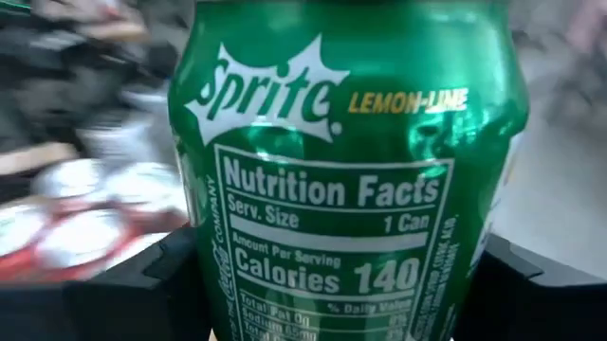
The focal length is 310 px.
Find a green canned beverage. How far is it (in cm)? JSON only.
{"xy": [348, 100], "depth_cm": 4.6}
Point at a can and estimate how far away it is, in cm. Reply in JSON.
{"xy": [70, 184], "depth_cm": 28.4}
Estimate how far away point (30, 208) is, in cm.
26.3
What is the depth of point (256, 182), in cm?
5.2
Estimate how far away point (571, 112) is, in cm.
228.2
